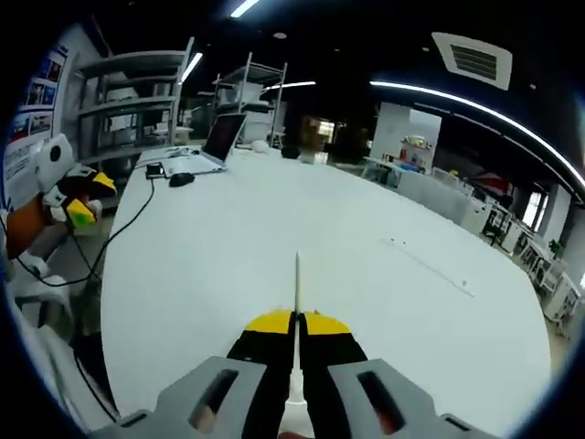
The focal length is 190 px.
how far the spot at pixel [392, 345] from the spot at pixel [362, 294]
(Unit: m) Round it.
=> 0.1
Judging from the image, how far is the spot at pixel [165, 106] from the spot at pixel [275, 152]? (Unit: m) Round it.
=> 2.0
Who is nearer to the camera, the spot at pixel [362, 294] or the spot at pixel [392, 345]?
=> spot at pixel [392, 345]
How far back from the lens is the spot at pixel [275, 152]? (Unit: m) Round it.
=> 1.5
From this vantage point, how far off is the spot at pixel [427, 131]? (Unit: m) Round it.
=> 3.0
